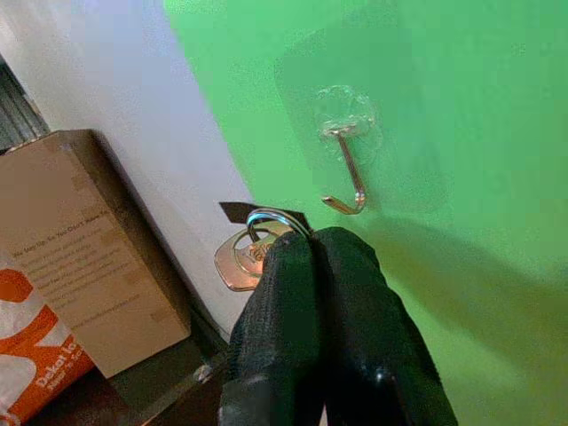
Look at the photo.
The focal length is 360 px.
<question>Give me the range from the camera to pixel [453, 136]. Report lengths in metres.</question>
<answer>0.071</answer>
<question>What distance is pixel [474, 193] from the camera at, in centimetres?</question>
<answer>7.5</answer>
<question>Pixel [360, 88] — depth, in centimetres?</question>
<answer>8.4</answer>
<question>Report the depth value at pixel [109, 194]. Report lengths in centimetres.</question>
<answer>56.1</answer>
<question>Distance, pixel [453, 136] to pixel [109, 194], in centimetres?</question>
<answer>57.8</answer>
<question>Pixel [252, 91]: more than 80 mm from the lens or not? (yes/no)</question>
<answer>Yes</answer>
